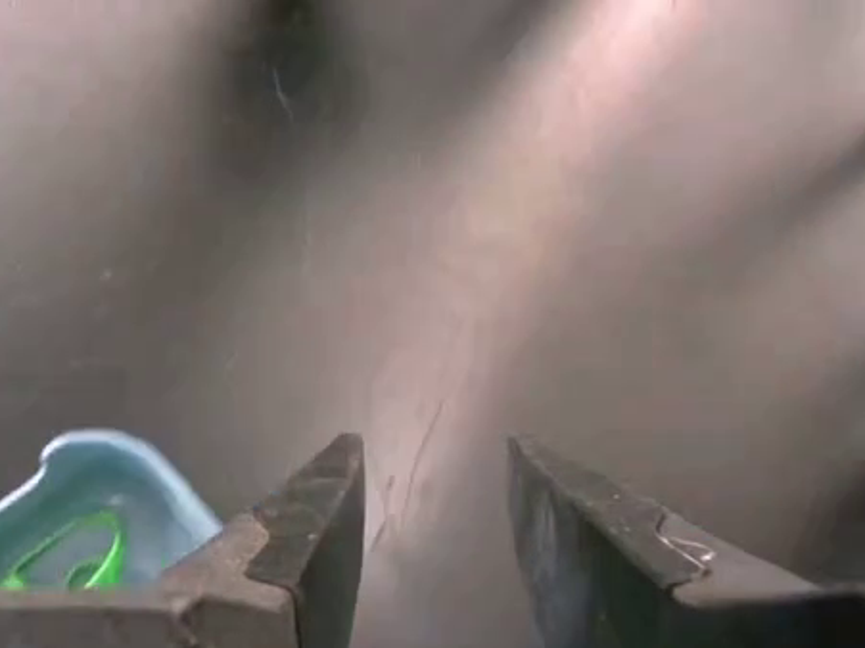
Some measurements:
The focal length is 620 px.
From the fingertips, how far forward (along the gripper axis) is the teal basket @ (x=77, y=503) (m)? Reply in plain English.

The remaining forward travel before the fingers are even with the teal basket @ (x=77, y=503) is 0.092m.

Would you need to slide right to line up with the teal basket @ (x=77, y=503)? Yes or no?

no

